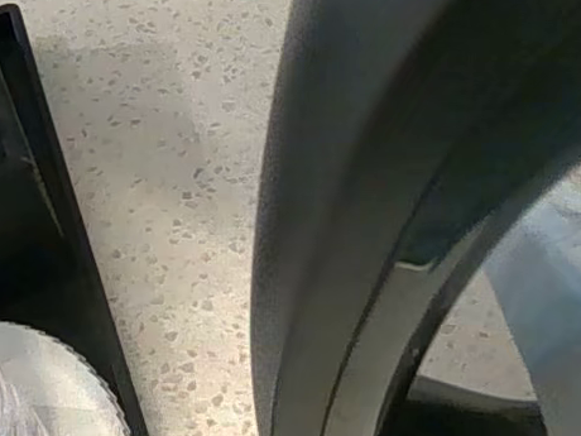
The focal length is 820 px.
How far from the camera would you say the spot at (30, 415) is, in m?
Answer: 0.204 m
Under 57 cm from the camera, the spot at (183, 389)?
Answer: Yes
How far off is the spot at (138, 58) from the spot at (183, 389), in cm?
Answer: 14.5 cm
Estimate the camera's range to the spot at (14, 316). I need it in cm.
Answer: 25.3 cm
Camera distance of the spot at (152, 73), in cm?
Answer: 32.4 cm
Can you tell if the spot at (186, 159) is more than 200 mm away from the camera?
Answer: Yes
